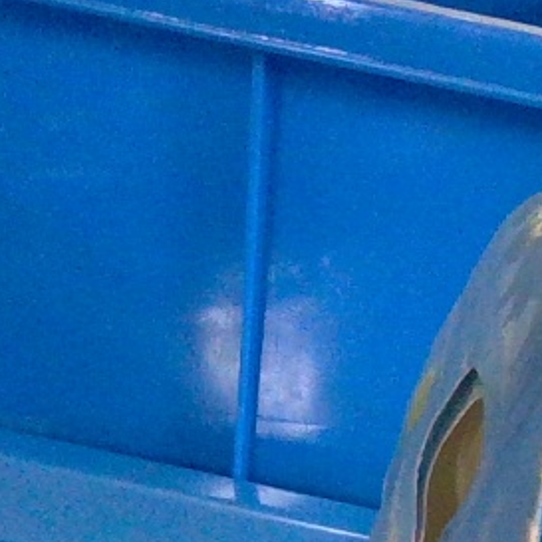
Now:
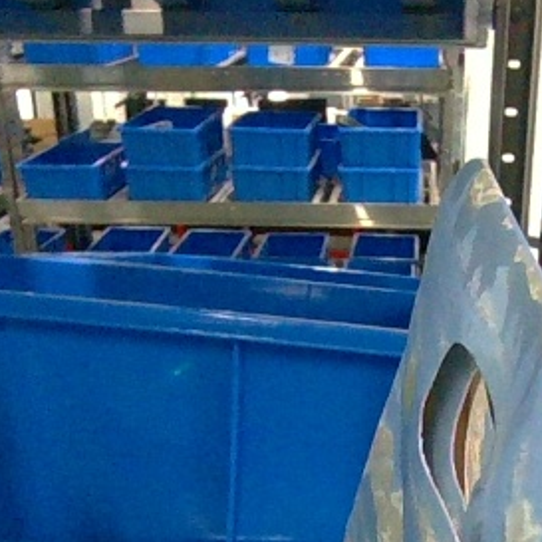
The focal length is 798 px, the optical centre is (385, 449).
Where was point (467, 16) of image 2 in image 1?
out of view
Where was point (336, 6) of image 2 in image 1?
out of view
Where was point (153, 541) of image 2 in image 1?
[105, 434]
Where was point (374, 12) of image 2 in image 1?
out of view
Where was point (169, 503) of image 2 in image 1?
[130, 377]
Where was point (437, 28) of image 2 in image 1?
out of view
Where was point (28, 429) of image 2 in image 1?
out of view
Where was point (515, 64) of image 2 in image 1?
out of view
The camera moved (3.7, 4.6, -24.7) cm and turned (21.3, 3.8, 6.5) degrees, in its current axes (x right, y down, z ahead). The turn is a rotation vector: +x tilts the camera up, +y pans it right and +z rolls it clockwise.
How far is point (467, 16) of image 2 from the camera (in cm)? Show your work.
Match in image 1: out of view, so can't triangulate
Depth: about 87.3 cm
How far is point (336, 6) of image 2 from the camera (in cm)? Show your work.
Match in image 1: out of view, so can't triangulate
Depth: about 92.2 cm
